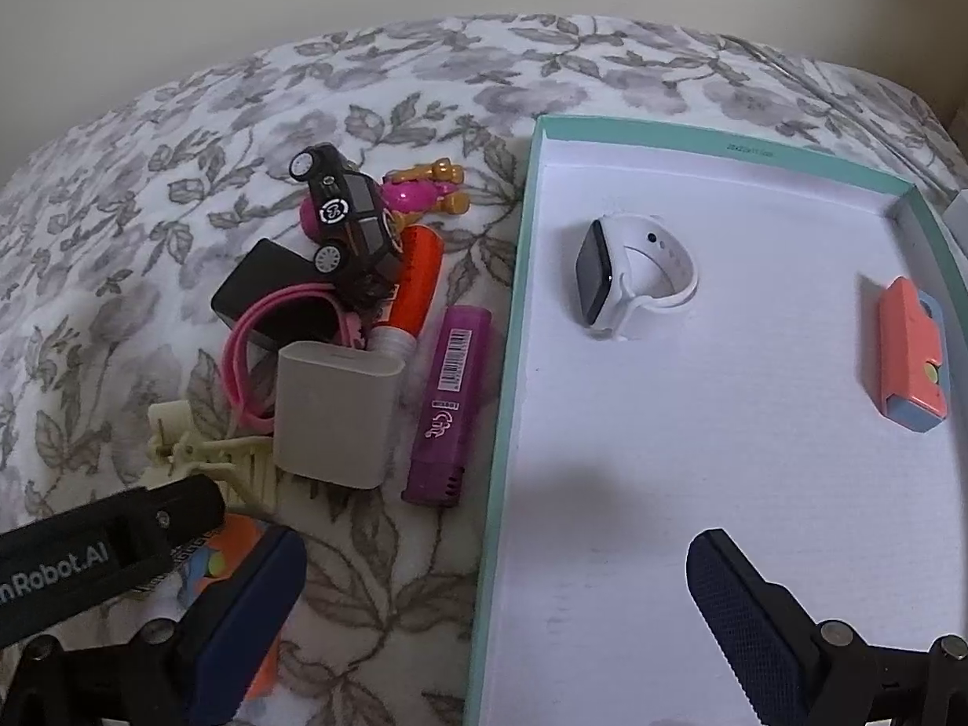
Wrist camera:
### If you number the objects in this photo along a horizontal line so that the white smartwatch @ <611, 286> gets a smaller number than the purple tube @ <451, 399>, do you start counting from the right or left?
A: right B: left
A

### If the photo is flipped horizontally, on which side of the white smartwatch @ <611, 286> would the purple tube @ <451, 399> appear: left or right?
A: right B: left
A

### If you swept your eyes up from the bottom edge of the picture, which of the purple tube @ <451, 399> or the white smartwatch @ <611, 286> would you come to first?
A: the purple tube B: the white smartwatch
A

